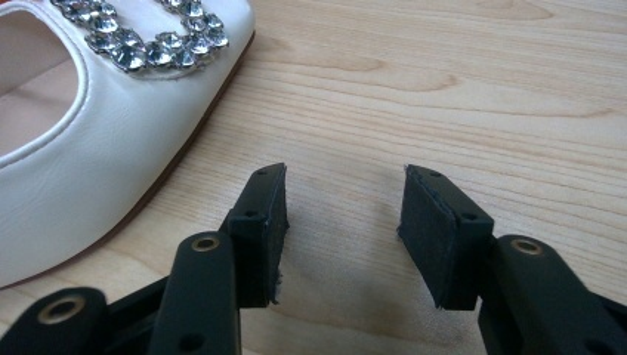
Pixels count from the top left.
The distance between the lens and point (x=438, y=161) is 12 cm.
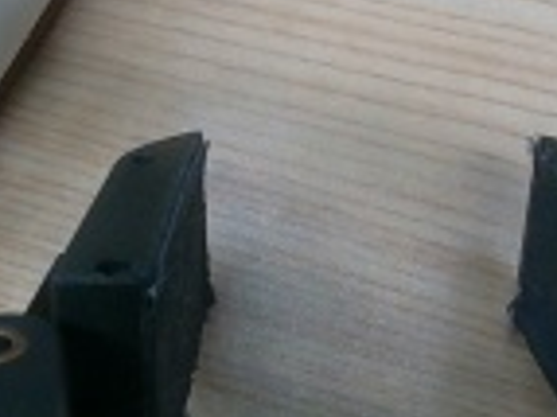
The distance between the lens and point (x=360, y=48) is 13 cm.
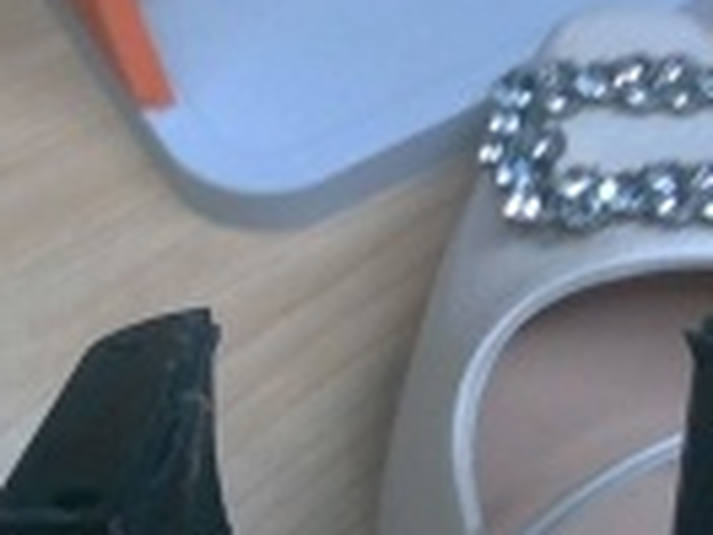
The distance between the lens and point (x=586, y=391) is 18 cm.
